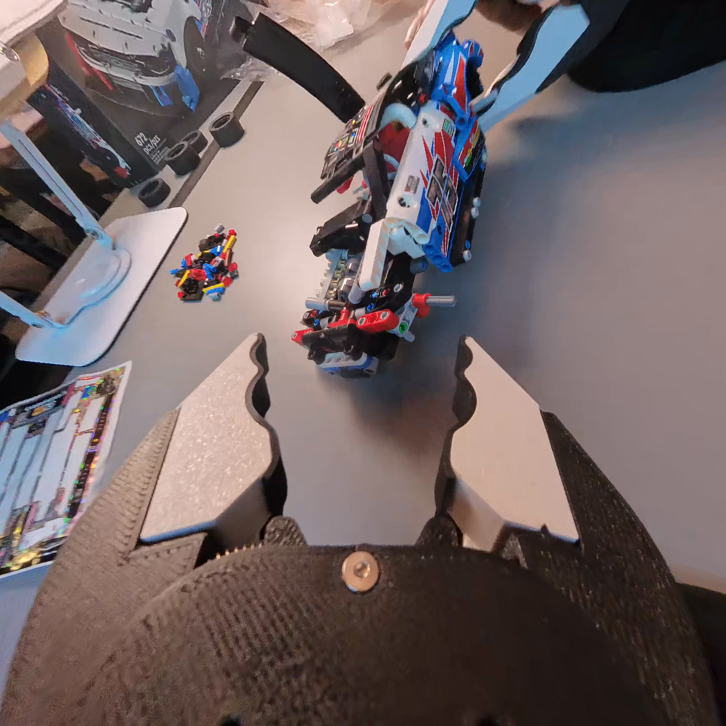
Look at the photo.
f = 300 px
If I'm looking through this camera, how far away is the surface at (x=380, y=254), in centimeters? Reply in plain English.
Maybe 13.9 centimeters.
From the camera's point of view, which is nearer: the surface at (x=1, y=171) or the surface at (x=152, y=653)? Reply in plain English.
The surface at (x=152, y=653) is nearer.
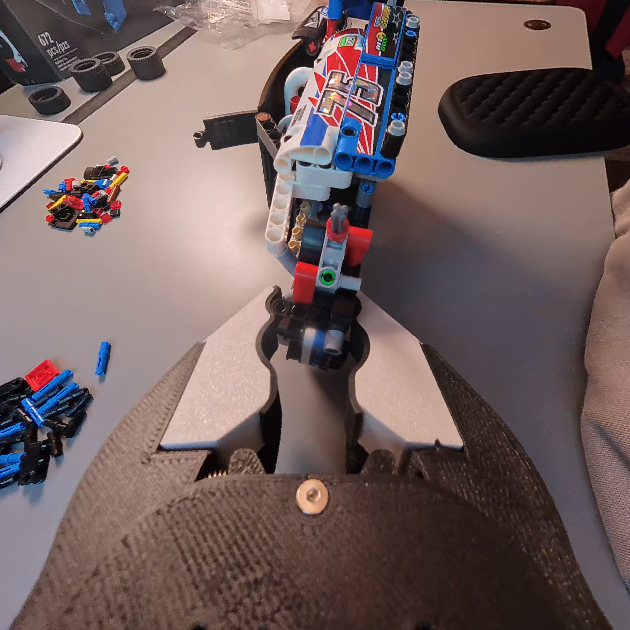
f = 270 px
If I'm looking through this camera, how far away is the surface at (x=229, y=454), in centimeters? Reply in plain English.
Maybe 6.4 centimeters.
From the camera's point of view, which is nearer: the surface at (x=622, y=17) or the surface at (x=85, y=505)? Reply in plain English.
The surface at (x=85, y=505) is nearer.
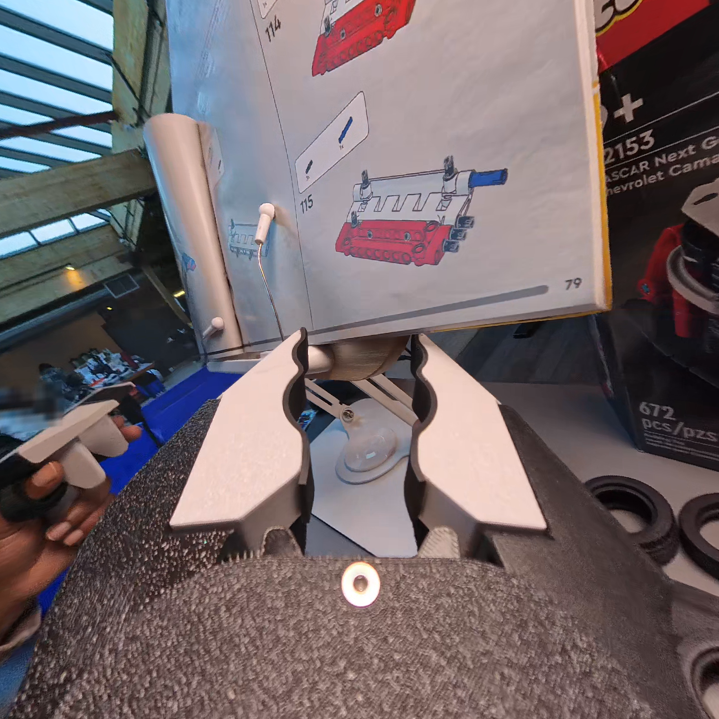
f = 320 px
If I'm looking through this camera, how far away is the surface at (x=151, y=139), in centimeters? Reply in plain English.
Maybe 25.6 centimeters.
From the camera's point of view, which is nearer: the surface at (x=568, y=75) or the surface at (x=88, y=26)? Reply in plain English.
The surface at (x=568, y=75) is nearer.
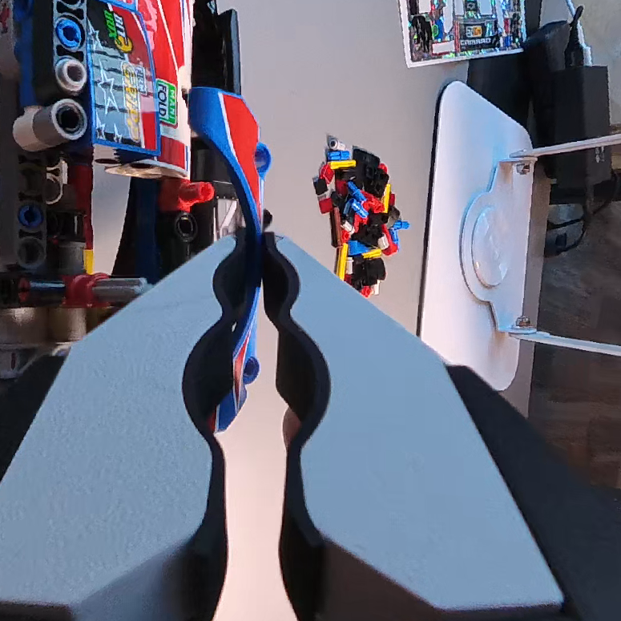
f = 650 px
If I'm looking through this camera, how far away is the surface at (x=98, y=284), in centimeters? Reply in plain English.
Maybe 13.5 centimeters.
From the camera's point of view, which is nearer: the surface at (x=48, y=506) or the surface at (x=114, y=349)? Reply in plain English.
The surface at (x=48, y=506) is nearer.
